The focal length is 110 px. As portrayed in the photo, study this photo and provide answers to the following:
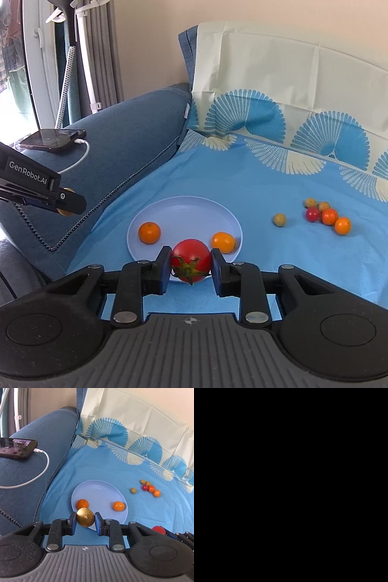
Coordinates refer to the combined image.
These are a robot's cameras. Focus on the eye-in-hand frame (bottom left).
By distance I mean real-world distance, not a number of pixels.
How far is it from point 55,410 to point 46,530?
65.3cm

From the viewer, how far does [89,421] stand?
0.546m

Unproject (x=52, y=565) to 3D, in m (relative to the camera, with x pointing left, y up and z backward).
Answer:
(0.021, -0.040, -0.041)

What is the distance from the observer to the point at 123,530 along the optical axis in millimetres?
93

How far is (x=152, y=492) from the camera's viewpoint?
0.504m

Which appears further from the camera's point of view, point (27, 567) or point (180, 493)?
point (180, 493)

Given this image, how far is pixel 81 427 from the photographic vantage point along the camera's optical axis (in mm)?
567

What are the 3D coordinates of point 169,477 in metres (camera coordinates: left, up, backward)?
(-0.519, 0.058, -0.664)

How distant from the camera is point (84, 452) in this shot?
0.526m

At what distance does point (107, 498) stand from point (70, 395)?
75.7 cm

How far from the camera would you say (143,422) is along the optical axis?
0.554m

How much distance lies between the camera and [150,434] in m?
0.593

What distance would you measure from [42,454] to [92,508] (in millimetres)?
221

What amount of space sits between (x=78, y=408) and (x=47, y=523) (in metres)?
0.632

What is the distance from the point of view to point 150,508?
1.436 ft

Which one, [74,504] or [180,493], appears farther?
[180,493]

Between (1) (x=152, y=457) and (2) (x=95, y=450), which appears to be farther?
(1) (x=152, y=457)
